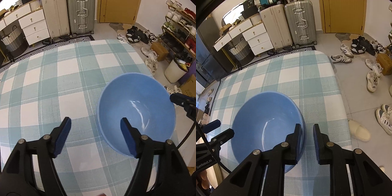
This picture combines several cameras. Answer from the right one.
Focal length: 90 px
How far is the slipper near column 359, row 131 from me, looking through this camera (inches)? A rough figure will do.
22 in
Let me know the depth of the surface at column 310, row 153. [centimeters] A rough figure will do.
21 cm
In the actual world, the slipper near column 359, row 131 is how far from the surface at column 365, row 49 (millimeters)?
1235 mm
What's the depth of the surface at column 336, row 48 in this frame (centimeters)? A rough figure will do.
119 cm
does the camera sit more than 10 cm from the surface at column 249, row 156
Nope
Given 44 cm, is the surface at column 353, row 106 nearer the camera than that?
Nope
